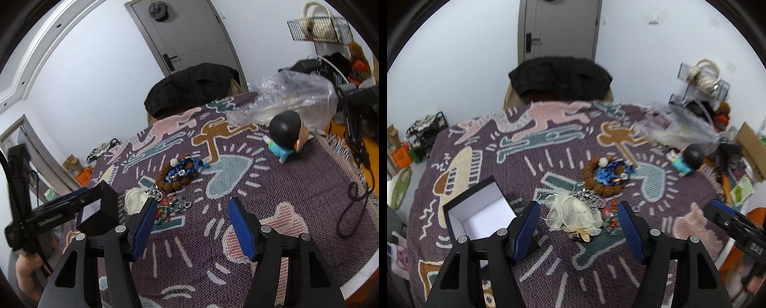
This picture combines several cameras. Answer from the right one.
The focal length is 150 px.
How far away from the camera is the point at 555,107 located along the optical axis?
0.45m

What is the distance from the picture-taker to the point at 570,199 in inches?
8.78

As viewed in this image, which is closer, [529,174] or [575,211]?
[575,211]

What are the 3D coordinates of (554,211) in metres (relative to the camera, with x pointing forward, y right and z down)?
(0.224, -0.037, 0.074)

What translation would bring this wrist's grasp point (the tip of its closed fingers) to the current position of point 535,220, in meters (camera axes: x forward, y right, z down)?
(-0.032, -0.031, 0.006)

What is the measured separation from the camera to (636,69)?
0.93 metres

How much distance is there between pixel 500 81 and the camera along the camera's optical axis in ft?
4.04

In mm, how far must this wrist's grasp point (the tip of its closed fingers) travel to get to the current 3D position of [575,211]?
91

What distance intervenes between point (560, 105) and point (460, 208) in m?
0.41

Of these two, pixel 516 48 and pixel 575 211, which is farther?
pixel 516 48

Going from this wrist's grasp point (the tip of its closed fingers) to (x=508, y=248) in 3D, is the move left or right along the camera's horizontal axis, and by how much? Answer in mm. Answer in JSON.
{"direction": "left", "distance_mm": 38}

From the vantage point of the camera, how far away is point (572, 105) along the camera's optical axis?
1.512 ft

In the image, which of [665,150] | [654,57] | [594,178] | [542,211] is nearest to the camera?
[542,211]

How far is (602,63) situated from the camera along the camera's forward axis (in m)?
1.31

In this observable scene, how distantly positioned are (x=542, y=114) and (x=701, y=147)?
1.499ft

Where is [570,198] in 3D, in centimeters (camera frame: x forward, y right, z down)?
(22.4, -1.1, 5.3)

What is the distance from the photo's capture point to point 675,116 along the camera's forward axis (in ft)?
1.28

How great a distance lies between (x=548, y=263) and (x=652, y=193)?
0.23m

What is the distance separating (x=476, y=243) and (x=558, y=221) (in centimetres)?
16.2

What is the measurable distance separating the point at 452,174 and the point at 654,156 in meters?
0.51

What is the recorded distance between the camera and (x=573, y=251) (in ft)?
0.60

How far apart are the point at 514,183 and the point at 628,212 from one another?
0.23m

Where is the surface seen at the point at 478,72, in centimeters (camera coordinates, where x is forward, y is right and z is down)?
(103.9, -103.8, -97.3)

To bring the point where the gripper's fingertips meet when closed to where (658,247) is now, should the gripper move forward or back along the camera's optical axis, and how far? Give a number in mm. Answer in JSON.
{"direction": "back", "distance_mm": 72}

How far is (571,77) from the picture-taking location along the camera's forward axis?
22.75 inches

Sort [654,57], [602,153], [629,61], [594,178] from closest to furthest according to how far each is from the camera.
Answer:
[594,178]
[602,153]
[654,57]
[629,61]

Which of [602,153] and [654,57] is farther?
[654,57]
